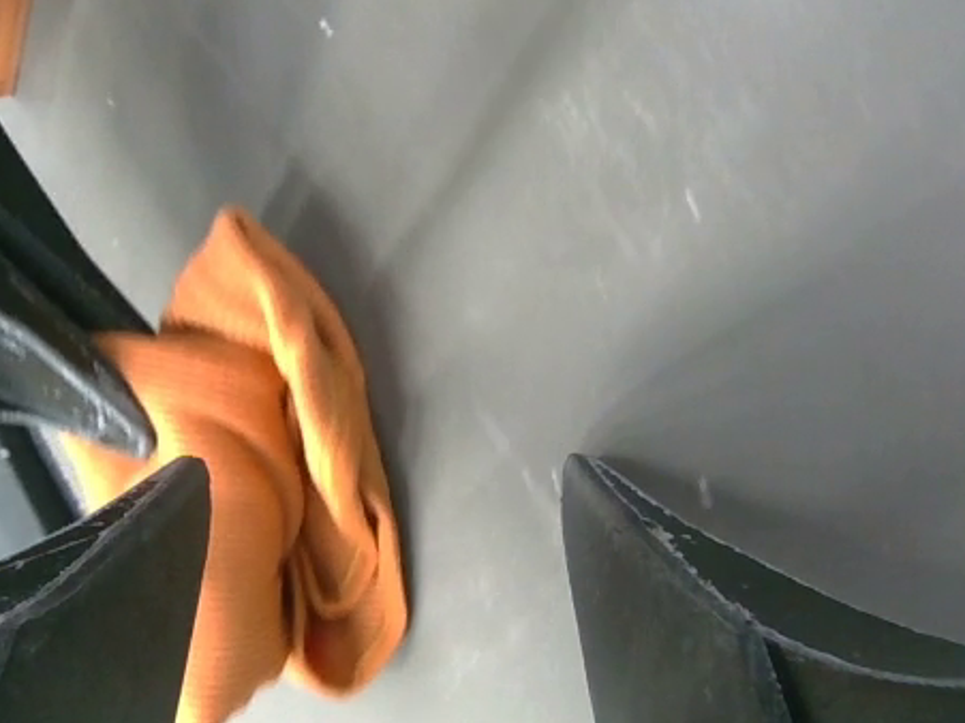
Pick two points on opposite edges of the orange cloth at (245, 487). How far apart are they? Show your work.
Actual size ≈ 9.7 cm
Edges: (171, 297), (325, 692)
Size in the image = √((325 − 171)² + (692 − 297)²) = 424 px
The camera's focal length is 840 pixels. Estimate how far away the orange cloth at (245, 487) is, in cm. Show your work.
Distance = focal length × actual size ÷ size in the image = 840 × 9.7 ÷ 424 = 19.2 cm
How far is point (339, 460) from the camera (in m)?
0.169
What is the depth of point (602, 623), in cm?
12.1
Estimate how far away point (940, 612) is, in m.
0.114
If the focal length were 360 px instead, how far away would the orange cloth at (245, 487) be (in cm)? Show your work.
Distance = focal length × actual size ÷ size in the image = 360 × 9.7 ÷ 424 = 8.2 cm
